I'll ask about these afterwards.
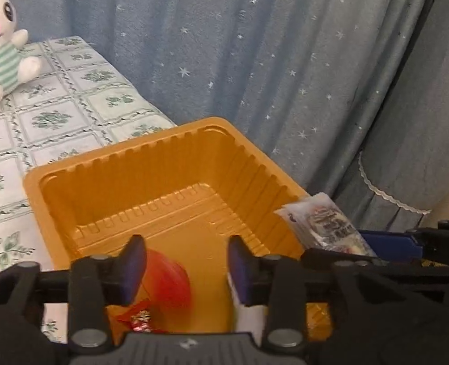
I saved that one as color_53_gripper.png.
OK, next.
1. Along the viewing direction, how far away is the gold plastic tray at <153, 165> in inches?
About 12.5 inches
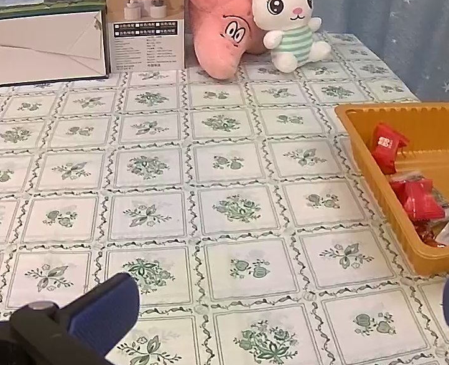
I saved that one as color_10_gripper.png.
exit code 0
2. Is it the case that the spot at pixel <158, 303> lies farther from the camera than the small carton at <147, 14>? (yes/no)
No
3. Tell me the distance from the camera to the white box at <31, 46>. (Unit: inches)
About 28.3 inches
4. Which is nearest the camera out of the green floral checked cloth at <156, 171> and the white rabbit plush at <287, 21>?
The green floral checked cloth
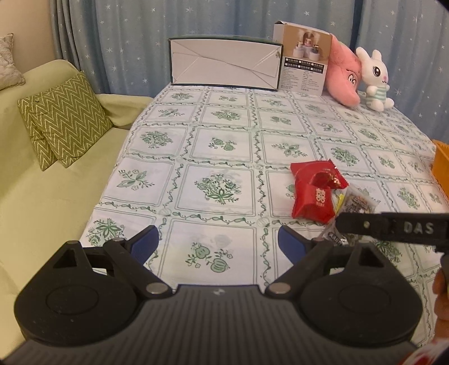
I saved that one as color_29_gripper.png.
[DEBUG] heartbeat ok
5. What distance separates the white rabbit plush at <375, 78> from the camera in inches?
About 16.2 inches
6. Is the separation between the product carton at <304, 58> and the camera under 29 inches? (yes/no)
Yes
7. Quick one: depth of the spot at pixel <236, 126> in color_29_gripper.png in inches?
About 13.4 inches
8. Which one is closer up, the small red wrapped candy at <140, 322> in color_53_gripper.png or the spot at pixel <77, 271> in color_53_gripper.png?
The spot at pixel <77, 271> in color_53_gripper.png
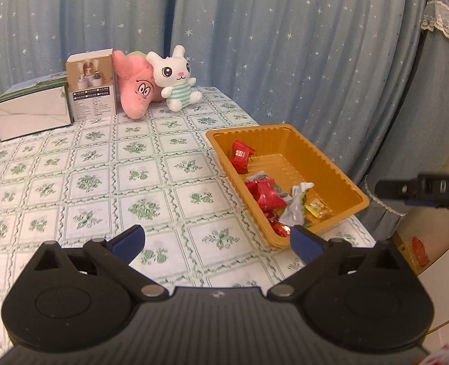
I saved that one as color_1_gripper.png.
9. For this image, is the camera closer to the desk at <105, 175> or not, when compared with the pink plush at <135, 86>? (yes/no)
Yes
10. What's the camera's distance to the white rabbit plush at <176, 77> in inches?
About 21.8 inches
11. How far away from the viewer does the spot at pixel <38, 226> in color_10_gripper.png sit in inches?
About 19.5 inches
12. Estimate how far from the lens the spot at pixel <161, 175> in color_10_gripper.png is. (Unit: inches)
About 22.4 inches
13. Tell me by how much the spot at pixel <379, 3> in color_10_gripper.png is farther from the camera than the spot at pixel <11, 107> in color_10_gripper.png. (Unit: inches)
About 11.3 inches
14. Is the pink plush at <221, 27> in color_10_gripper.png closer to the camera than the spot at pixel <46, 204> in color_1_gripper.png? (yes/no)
No
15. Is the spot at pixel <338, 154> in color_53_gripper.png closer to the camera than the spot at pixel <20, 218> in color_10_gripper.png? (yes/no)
No
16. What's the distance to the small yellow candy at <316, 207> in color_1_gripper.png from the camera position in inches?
About 15.0 inches
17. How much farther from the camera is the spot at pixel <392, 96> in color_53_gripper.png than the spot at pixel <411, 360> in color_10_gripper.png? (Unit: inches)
26.2 inches
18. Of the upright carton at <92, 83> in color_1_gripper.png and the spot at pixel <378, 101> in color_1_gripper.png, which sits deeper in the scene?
The spot at pixel <378, 101> in color_1_gripper.png
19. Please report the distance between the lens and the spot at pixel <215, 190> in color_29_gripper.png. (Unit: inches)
About 9.4 inches
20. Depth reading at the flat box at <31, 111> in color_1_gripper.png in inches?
About 16.3 inches
